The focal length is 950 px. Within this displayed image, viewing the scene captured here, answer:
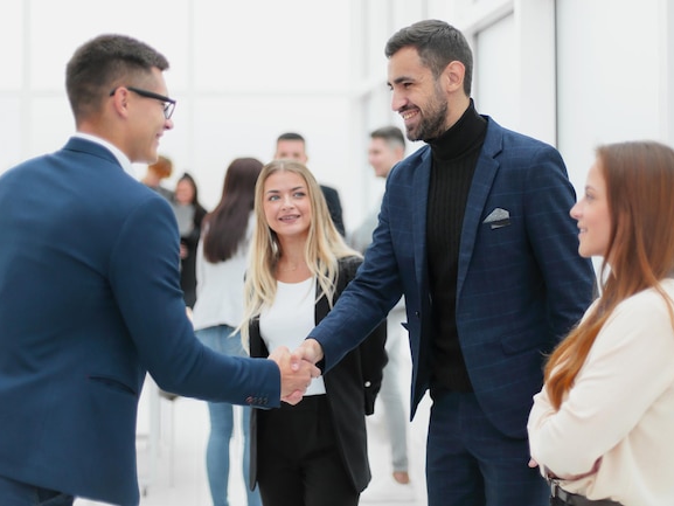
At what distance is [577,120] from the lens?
13.7 ft

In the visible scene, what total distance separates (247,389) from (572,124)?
8.55ft

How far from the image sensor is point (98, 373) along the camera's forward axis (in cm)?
180

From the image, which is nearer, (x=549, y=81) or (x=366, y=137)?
(x=549, y=81)

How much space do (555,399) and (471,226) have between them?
1.99 feet

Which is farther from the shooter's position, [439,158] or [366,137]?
[366,137]

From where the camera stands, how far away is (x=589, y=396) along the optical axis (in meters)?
1.62

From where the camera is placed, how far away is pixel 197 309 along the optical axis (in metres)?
4.48

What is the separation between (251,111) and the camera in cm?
1152

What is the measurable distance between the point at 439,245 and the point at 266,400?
0.57 meters

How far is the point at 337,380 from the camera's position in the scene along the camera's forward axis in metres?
2.80

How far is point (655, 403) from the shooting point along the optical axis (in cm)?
162

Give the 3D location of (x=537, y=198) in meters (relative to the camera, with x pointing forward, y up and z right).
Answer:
(2.22, 0.13, 0.47)

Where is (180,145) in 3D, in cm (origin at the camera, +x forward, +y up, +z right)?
(1148, 130, -190)

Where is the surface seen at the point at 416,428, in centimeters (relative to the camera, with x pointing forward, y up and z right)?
(634, -118, 53)

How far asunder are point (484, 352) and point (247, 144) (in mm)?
9519

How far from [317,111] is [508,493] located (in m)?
9.78

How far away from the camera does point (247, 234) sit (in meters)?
4.39

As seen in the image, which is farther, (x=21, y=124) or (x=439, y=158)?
(x=21, y=124)

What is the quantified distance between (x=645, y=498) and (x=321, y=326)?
3.85 feet

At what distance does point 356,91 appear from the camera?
36.1ft

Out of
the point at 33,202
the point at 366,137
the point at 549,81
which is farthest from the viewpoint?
the point at 366,137

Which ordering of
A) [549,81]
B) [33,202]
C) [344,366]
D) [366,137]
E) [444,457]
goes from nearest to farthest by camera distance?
[33,202], [444,457], [344,366], [549,81], [366,137]
